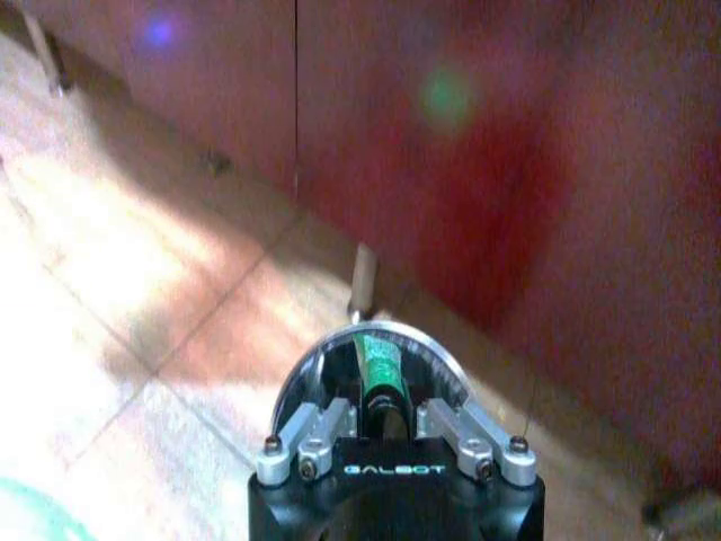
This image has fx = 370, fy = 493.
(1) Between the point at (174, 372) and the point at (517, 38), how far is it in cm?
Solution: around 64.4cm
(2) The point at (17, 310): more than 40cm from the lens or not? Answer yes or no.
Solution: yes
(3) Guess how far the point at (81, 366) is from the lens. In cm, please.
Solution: around 63.7cm
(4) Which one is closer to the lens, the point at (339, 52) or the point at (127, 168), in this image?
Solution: the point at (339, 52)
